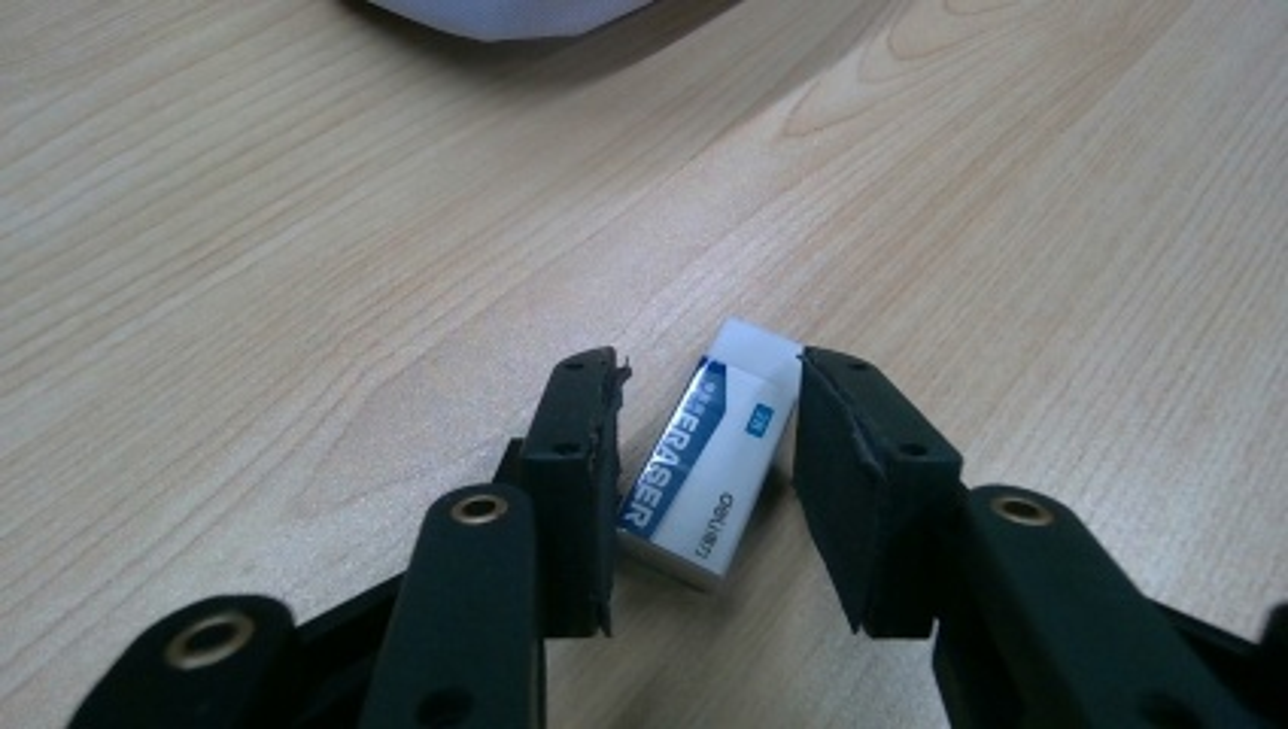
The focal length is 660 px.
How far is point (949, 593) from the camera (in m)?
0.07
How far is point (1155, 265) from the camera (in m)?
0.14
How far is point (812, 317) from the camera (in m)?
0.13
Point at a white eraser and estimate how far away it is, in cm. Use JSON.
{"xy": [691, 496], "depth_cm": 10.0}
